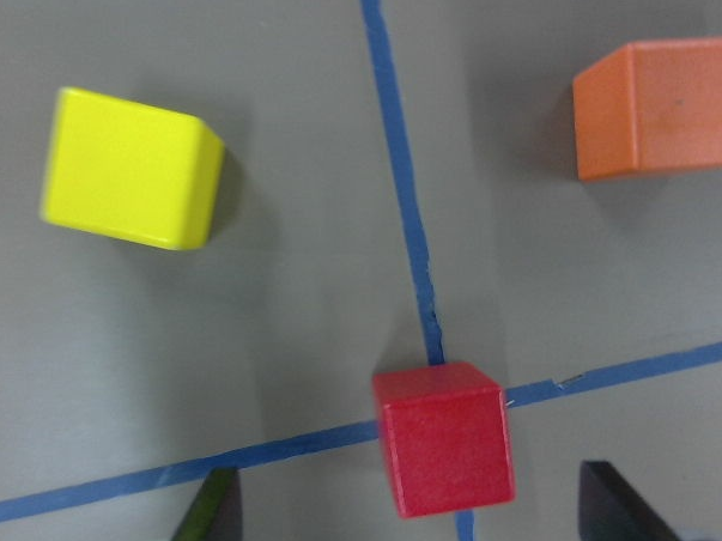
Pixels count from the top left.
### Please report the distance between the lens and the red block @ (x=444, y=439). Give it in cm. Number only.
22.9

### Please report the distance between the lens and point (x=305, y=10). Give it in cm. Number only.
26.8

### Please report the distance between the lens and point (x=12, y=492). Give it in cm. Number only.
27.4

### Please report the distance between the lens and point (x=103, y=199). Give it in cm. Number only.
21.4

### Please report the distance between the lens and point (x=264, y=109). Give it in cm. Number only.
26.8

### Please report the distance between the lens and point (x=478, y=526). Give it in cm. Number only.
30.1

